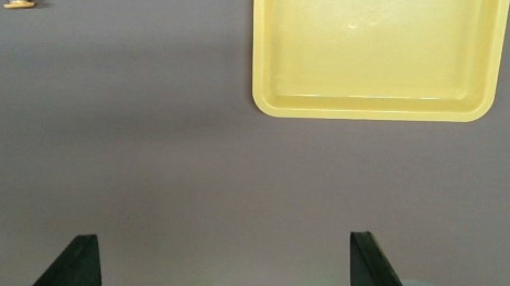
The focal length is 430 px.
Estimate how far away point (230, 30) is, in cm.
59.7
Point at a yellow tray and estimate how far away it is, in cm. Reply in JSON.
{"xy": [379, 14], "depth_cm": 58.3}
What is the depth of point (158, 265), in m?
0.699
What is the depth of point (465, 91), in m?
0.603
